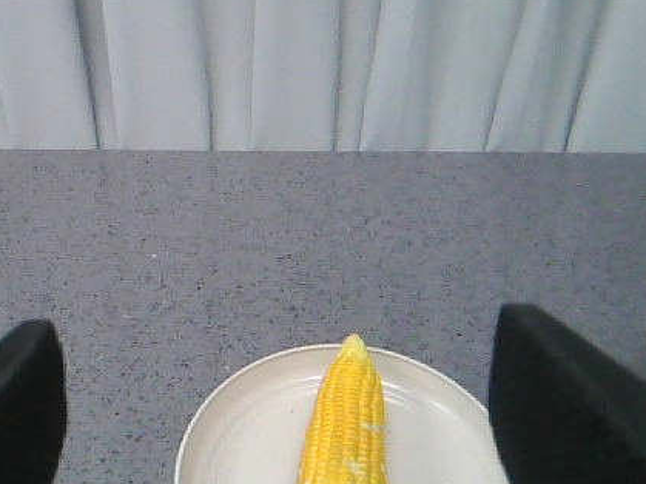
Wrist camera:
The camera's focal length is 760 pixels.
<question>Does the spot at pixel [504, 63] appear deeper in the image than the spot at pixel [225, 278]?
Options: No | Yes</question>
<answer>Yes</answer>
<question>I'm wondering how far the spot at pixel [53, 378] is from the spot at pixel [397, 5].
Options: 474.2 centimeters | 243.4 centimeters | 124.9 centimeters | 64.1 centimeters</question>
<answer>64.1 centimeters</answer>
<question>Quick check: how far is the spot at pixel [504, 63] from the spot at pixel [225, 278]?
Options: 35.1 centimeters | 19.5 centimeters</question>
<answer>35.1 centimeters</answer>
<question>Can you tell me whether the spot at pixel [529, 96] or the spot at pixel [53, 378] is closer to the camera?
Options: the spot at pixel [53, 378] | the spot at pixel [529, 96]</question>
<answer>the spot at pixel [53, 378]</answer>
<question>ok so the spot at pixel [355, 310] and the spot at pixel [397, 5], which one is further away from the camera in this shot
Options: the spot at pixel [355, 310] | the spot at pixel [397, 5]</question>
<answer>the spot at pixel [397, 5]</answer>
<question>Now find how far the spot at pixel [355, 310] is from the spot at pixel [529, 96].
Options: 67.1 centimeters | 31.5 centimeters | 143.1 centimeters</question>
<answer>31.5 centimeters</answer>
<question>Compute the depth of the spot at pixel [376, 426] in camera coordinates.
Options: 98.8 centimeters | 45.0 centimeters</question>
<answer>45.0 centimeters</answer>
